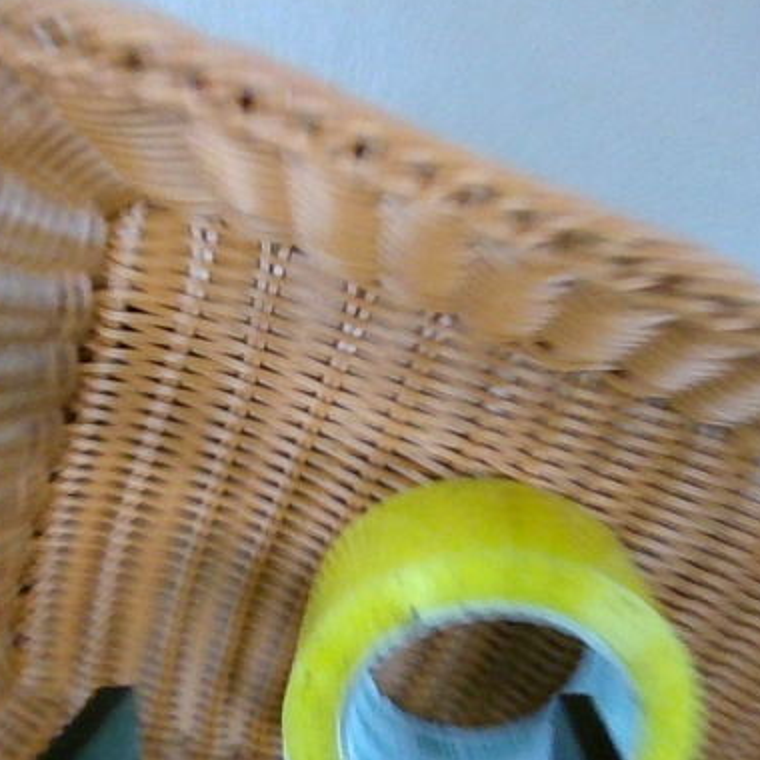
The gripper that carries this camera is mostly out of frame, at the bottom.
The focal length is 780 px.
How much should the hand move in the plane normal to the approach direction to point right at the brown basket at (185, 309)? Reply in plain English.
To line the gripper up with the brown basket at (185, 309) in its own frame, it should move 50 millimetres to the left and 97 millimetres up.
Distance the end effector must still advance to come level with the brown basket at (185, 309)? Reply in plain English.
To be level with the brown basket at (185, 309), the gripper must still advance 68 millimetres.
